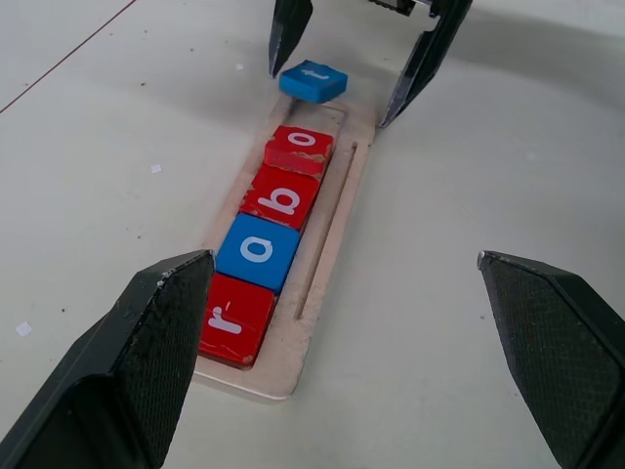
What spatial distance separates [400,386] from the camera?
15.7 centimetres

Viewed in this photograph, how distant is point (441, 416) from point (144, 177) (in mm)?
181

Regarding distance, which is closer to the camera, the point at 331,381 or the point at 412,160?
the point at 331,381

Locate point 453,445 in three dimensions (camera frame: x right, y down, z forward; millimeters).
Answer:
(55, 80, 146)

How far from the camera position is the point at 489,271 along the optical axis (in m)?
0.099

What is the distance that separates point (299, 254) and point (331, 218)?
0.086ft

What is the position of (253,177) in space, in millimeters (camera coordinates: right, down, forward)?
(-30, -30, 199)

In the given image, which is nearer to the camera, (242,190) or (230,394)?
(230,394)

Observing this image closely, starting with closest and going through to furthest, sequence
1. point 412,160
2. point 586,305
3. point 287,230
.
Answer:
1. point 586,305
2. point 287,230
3. point 412,160

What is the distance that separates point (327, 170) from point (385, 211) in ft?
0.122

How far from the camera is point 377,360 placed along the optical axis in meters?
0.163

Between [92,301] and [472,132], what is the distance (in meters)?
0.221

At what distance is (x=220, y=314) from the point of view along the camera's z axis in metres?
0.158

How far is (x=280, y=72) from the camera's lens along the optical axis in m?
0.246

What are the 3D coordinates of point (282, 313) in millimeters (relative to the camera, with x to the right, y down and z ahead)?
(-12, 33, 166)

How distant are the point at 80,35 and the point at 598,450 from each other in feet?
1.022

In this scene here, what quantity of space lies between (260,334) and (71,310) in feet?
0.273

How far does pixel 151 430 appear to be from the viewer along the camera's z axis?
0.067 meters

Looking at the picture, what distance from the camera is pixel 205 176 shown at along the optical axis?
0.207 meters

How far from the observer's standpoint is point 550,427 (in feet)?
0.241

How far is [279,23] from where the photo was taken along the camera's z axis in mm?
218

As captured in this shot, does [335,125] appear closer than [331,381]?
No

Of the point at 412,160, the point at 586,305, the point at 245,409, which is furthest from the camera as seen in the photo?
the point at 412,160
